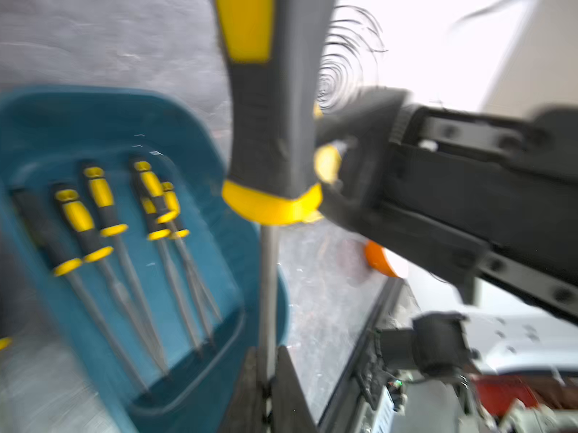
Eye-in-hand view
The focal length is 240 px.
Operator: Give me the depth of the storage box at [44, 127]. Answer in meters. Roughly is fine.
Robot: About 0.16 m
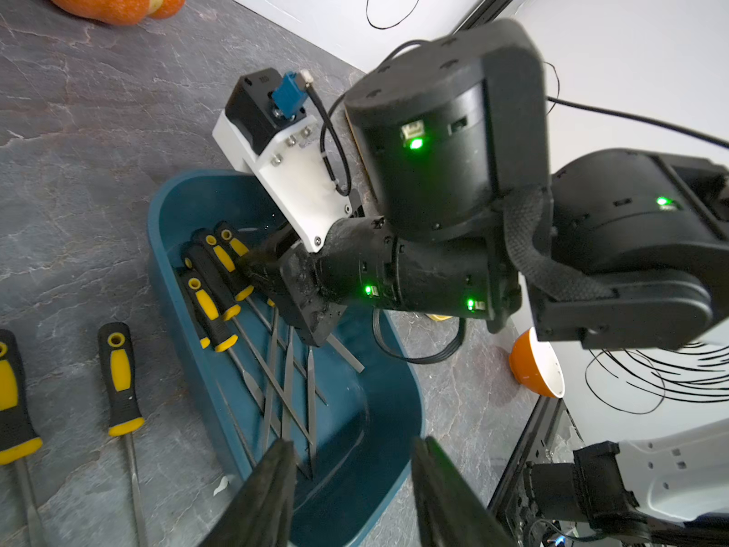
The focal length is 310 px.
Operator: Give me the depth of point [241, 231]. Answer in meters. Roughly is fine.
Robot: About 0.28 m
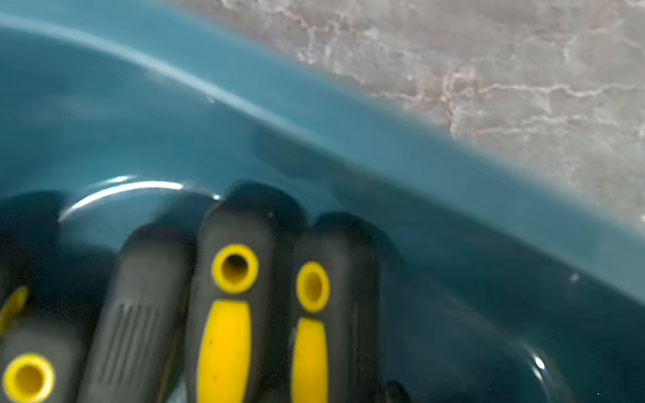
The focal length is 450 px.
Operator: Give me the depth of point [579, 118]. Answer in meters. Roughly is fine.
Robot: About 0.11 m
